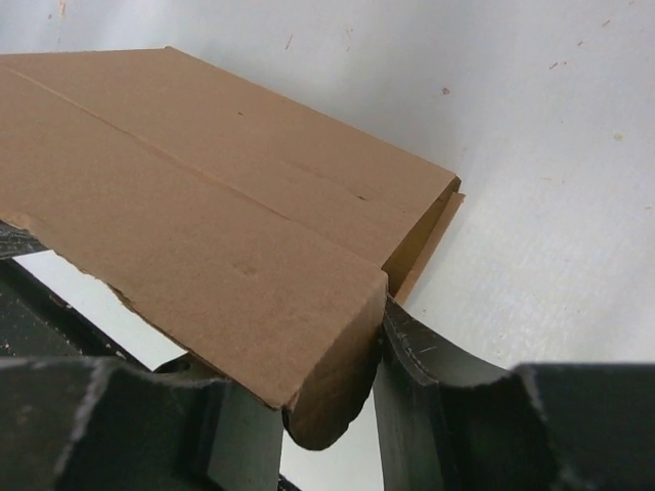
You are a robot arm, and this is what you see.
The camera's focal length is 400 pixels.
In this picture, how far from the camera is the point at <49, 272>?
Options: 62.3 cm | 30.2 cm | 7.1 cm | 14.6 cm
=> 30.2 cm
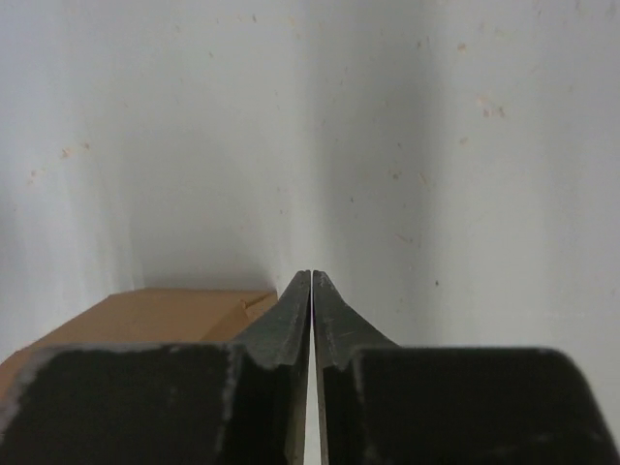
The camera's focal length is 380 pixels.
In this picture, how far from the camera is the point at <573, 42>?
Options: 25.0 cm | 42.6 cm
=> 25.0 cm
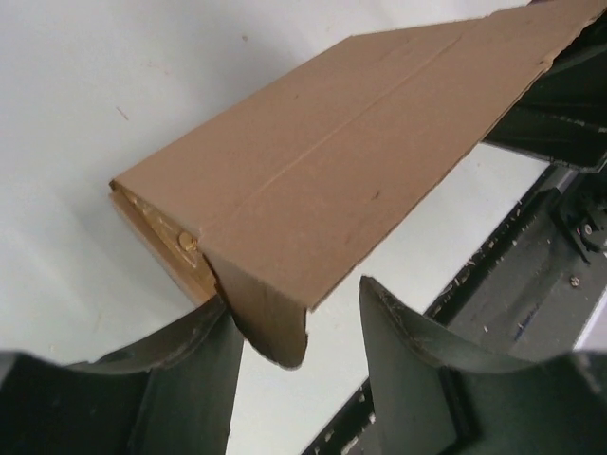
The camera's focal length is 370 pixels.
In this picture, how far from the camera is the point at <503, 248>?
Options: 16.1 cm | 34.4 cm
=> 34.4 cm
